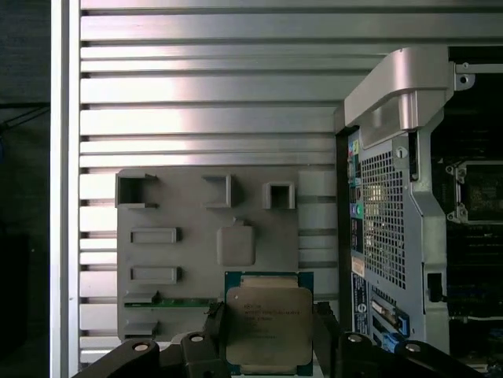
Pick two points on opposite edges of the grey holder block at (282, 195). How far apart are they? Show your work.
Physical size ≈ 3.5 cm
Edges: (262, 195), (295, 195)
Size in pixels = 295 - 262 = 33 px
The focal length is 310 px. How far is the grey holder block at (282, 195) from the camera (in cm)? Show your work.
Distance from the camera = focal length * physical size / size in pixels = 310 * 3.5 / 33 = 32.9 cm
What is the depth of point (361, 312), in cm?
36.2
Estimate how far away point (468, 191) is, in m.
0.363
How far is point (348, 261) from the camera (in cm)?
36.3
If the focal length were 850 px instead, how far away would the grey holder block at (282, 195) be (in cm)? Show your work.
Distance from the camera = focal length * physical size / size in pixels = 850 * 3.5 / 33 = 90.2 cm
